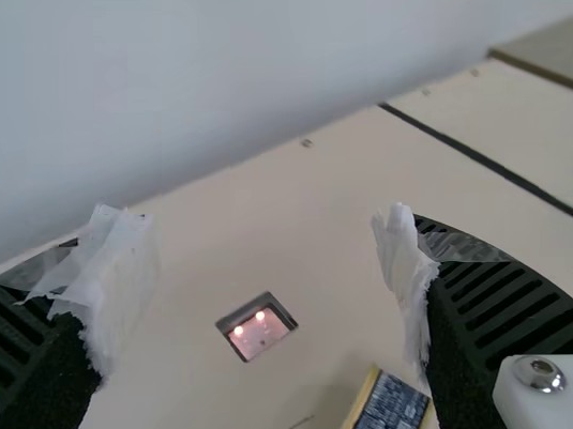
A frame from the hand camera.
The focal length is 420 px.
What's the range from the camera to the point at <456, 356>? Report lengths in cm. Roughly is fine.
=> around 8 cm
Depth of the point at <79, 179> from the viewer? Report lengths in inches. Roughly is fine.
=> around 19 in
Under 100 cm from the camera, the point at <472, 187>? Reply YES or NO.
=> YES
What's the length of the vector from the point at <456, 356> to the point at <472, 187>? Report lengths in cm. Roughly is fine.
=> around 51 cm
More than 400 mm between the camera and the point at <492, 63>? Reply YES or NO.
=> YES
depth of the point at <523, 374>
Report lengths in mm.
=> around 64 mm
